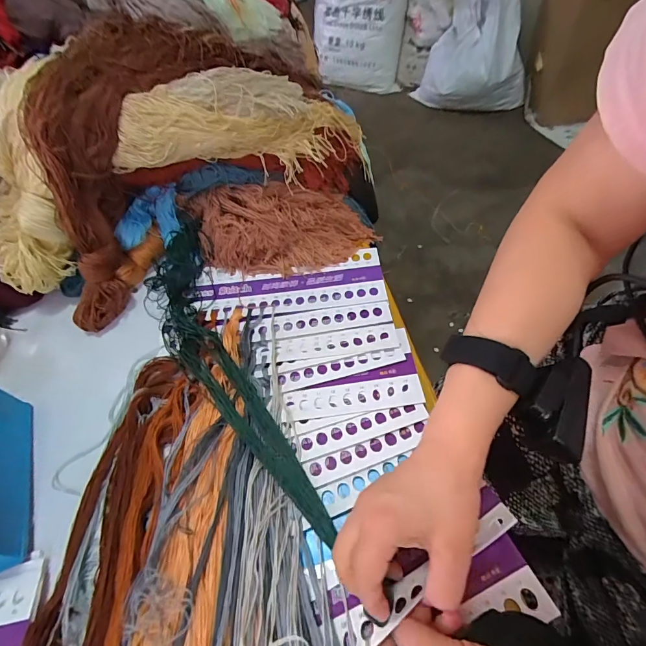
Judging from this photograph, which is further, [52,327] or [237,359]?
[52,327]

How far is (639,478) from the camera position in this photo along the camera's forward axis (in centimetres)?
28.8

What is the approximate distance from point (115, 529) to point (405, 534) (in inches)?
8.80

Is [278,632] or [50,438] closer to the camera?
[278,632]

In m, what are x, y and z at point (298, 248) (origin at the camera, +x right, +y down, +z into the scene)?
(-0.029, -0.086, 0.448)

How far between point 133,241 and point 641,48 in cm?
45.3

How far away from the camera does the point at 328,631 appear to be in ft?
0.85

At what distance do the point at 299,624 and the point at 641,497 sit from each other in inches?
10.28

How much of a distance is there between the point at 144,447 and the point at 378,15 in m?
1.57

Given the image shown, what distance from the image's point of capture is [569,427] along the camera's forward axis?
25.7cm

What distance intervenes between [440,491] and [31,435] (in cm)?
35.3

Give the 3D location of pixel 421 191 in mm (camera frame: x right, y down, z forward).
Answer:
(337, -451, 1340)

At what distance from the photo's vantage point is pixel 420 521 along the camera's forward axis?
23.3cm

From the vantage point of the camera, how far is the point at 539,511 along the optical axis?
0.36 meters

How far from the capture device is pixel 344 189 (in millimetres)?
465

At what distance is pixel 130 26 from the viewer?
36.5 cm

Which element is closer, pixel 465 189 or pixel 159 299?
pixel 159 299

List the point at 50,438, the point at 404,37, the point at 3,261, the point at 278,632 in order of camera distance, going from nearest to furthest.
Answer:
1. the point at 278,632
2. the point at 50,438
3. the point at 3,261
4. the point at 404,37

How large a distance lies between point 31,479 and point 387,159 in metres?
1.38

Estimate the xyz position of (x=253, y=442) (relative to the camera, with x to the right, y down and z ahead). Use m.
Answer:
(-0.057, 0.099, 0.324)

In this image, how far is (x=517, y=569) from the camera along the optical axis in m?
0.28

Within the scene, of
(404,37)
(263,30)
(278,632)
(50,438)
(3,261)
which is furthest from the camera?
(404,37)

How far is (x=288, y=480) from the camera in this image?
30.8 centimetres
